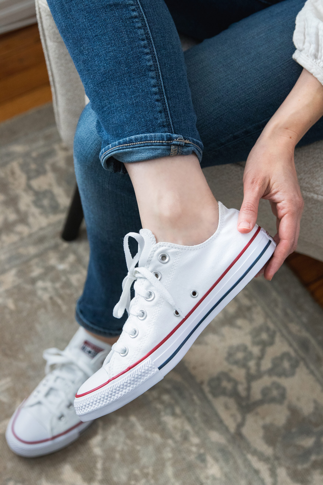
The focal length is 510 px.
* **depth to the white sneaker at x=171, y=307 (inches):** 20.4
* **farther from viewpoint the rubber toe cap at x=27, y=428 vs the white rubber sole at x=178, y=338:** rubber toe cap
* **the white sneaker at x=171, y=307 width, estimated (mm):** 112
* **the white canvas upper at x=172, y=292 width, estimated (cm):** 8.8
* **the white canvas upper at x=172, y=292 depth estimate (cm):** 51.7
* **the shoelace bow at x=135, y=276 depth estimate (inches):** 20.9
